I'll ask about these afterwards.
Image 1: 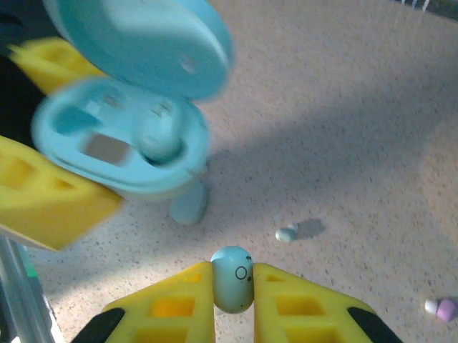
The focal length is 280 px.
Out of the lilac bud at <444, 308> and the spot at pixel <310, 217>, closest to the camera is the lilac bud at <444, 308>.
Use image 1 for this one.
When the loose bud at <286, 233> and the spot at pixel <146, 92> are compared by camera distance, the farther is the loose bud at <286, 233>.
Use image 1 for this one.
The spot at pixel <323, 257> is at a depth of 12.2 inches.
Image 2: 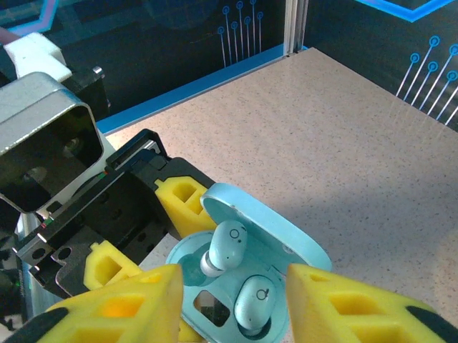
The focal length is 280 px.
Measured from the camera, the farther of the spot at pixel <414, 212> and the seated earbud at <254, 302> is the spot at pixel <414, 212>.
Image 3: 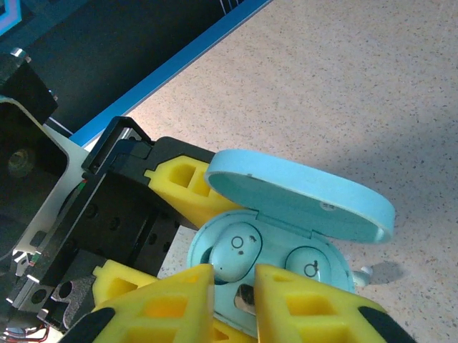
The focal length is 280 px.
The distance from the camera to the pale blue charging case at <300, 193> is 2.8 inches.
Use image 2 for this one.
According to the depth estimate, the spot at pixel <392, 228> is 16.2 inches from the camera.
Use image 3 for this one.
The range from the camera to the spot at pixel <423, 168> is 13.4 inches.
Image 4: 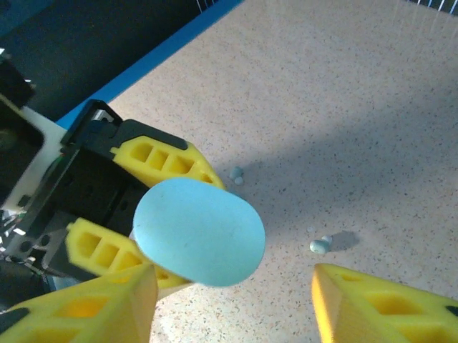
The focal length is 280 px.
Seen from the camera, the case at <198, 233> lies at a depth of 4.6 inches.
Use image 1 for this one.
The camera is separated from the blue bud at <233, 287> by 3.5 inches.
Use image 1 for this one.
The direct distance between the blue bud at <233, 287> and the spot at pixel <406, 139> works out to 14.0 inches.
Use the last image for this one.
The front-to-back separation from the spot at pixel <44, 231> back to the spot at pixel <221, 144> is 12.3 inches.
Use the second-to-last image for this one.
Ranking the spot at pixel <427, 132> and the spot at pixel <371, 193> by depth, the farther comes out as the spot at pixel <427, 132>.
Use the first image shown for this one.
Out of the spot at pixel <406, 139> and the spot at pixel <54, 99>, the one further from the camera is the spot at pixel <406, 139>.
